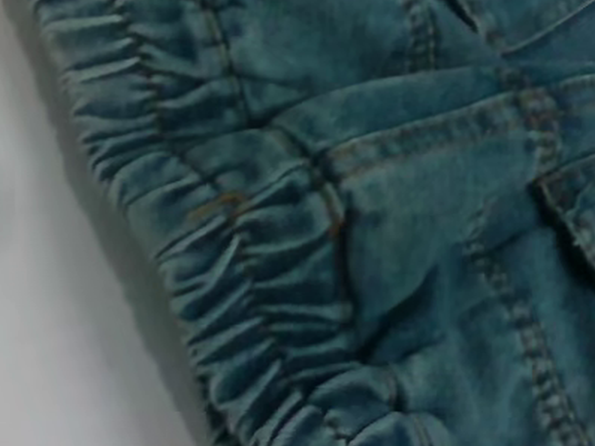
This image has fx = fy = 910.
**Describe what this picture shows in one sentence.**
A close-up of a blue denim garment with a gathered elastic waistband and stitched seams, lying on a pale surface.

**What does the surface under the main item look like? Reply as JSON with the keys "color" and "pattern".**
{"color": "light grey or white", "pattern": "plain"}

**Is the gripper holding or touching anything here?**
No gripper is visible in the picture, so nothing can be seen being held or touched by one.

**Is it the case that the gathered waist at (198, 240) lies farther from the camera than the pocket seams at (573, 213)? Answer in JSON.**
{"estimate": false}

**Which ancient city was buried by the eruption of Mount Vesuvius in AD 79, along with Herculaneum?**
Pompeii

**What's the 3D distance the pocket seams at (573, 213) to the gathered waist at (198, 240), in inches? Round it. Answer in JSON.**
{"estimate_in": 6}

